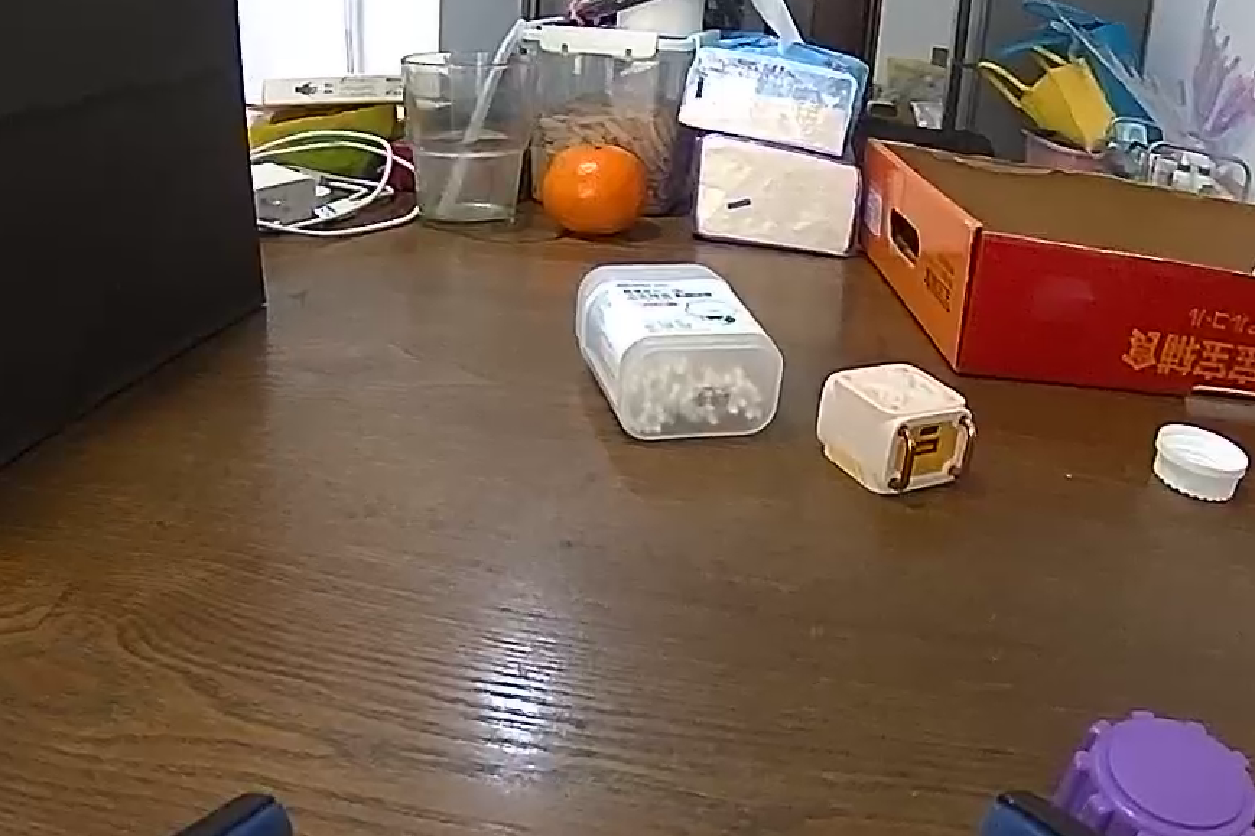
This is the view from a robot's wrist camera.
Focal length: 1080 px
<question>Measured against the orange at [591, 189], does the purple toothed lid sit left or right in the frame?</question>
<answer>right</answer>
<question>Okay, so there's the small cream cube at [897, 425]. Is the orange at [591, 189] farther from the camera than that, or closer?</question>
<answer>farther</answer>
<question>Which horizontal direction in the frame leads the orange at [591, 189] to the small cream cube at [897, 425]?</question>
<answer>right</answer>
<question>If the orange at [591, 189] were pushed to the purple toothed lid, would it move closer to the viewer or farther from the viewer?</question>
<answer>closer</answer>
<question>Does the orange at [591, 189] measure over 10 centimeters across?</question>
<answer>No</answer>
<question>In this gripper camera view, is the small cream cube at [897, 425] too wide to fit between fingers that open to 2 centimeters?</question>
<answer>Yes</answer>
